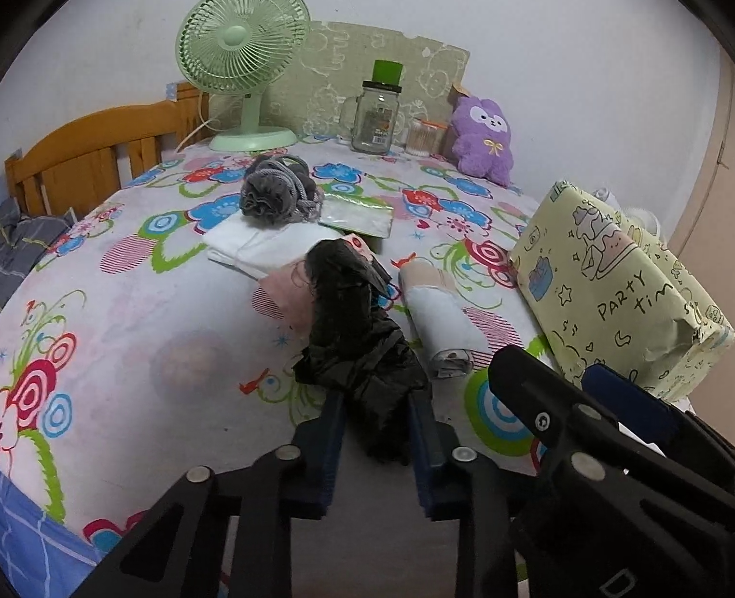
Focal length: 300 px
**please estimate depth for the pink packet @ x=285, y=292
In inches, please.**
5.7 in.

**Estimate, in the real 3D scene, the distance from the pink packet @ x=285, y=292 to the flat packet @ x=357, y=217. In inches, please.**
3.4 in.

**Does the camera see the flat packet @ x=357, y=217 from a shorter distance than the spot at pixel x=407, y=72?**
Yes.

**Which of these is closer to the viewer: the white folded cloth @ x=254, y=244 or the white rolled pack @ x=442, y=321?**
The white rolled pack.

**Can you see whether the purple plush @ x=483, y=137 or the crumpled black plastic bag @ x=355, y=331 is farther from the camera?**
The purple plush.

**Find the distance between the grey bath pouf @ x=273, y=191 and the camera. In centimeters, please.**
18.3 cm.

